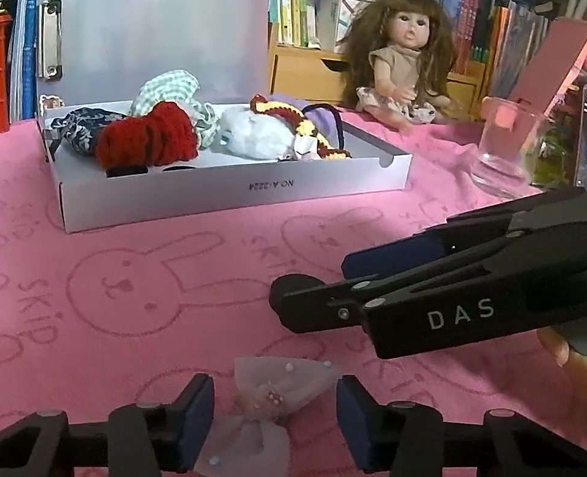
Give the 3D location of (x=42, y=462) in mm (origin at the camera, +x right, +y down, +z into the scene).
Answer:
(-45, 40, 65)

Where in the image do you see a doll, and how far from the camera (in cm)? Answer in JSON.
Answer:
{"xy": [402, 56], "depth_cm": 65.6}

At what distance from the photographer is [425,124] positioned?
688 millimetres

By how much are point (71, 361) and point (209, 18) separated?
0.518 metres

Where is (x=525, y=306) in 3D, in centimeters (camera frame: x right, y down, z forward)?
(7.1, 1.9, 12.3)

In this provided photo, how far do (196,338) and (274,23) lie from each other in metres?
0.552

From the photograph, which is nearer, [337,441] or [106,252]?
[337,441]

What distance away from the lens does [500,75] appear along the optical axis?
0.859 meters

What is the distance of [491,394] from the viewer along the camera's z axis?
20.0 cm

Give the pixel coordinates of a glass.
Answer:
(503, 147)

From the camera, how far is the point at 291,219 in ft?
1.075

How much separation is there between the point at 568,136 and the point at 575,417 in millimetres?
435

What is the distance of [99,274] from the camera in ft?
0.771

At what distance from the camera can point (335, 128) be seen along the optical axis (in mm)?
459

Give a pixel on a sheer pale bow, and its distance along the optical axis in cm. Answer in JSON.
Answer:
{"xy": [261, 426], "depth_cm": 16.1}

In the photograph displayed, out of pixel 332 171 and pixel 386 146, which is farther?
pixel 386 146

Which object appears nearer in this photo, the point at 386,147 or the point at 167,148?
the point at 167,148

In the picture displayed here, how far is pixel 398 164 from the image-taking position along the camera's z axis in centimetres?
39.3

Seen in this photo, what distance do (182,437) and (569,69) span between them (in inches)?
23.61

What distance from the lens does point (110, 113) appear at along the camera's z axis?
409 mm
